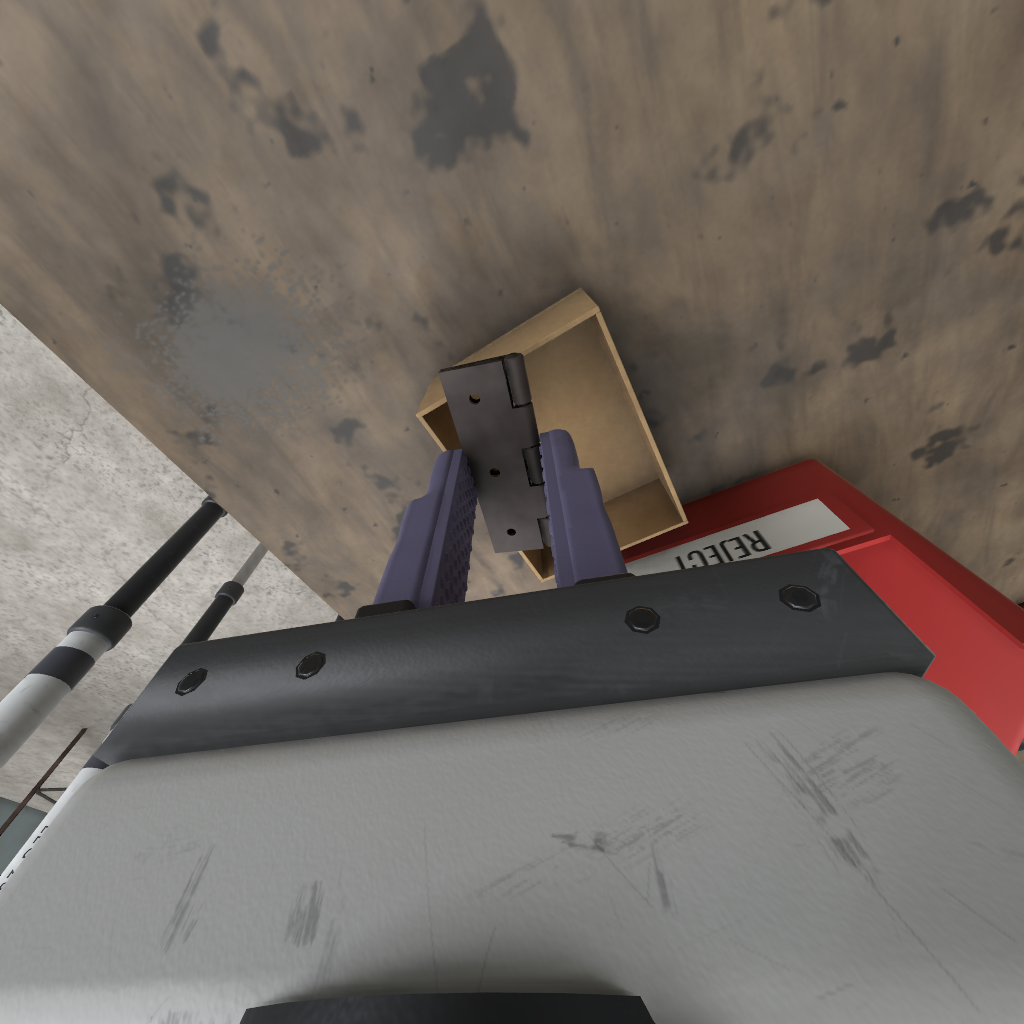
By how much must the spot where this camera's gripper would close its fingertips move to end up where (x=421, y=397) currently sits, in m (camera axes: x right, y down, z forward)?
(-0.044, -0.040, 0.060)

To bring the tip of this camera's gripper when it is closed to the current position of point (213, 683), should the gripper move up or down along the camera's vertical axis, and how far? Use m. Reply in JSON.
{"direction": "down", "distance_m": 0.044}

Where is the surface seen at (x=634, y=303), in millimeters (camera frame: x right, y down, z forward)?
(55, -93, 187)

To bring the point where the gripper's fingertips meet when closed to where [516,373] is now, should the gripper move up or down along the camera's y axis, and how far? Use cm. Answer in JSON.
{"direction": "up", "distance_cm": 2.5}

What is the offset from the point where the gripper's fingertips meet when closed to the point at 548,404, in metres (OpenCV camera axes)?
(0.020, -0.037, 0.058)

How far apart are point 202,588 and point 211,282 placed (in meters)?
1.757

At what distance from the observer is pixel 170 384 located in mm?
207

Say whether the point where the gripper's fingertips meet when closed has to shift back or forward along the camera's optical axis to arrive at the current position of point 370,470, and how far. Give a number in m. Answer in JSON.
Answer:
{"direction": "forward", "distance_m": 0.084}

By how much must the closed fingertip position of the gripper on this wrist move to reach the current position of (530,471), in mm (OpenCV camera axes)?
(8, 3, -4)

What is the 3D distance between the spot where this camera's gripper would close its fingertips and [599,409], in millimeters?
83

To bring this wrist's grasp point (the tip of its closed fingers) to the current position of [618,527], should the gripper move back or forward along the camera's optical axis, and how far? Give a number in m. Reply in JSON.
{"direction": "forward", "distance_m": 0.071}

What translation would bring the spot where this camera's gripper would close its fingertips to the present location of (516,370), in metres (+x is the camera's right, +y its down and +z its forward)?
(0.003, -0.025, -0.025)

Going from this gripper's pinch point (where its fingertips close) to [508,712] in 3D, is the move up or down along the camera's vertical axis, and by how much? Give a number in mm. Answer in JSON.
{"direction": "down", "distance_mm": 43}

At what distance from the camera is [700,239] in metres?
0.173

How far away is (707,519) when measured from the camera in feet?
0.752

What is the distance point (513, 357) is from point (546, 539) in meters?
0.071

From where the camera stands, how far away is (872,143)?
0.156 metres

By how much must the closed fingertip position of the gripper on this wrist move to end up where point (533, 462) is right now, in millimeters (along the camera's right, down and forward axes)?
(9, 0, -7)

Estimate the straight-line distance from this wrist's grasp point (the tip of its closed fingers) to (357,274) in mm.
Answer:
110
